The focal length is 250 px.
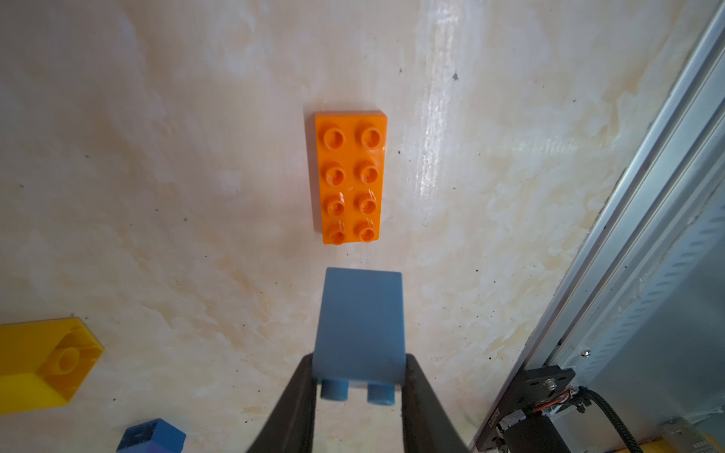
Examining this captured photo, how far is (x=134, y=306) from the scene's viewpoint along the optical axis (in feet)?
0.512

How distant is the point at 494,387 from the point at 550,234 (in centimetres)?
21.4

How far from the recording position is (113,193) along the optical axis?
12.0cm

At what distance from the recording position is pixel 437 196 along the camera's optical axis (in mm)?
148

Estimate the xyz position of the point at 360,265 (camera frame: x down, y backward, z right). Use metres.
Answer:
(0.027, -0.168, 0.002)

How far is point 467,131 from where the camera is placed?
0.430 feet

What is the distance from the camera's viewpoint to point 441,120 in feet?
0.412

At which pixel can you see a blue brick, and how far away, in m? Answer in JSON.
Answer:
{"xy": [150, 436], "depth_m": 0.217}

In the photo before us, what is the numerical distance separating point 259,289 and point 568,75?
0.204 meters

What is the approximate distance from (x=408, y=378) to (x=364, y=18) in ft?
0.406

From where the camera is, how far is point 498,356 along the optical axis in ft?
0.863

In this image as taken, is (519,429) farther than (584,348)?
Yes

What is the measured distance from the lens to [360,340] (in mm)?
85

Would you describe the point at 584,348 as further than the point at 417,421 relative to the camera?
Yes

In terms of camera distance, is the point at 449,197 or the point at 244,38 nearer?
the point at 244,38

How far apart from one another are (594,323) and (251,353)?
0.324 m

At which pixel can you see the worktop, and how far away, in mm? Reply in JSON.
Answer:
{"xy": [157, 157], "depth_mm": 115}

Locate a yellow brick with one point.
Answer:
(42,365)

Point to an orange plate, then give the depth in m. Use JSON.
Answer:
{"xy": [350, 176], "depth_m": 0.122}

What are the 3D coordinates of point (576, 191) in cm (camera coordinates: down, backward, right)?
(-1.8, -16.3, 14.1)

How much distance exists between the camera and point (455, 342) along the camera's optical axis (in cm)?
23.5
